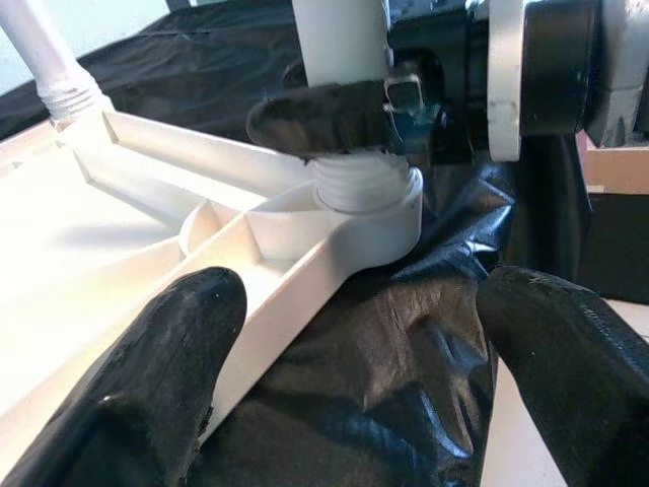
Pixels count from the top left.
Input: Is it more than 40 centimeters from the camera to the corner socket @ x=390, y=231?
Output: No.
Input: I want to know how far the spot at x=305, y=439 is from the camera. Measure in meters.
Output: 0.150 meters.
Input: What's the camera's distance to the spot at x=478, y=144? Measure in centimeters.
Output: 15.1 centimeters.
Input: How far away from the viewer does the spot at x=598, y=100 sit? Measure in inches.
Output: 4.9 inches.
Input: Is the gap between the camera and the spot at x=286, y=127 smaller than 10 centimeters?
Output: No.
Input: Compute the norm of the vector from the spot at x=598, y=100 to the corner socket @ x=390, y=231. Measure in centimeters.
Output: 9.6 centimeters.
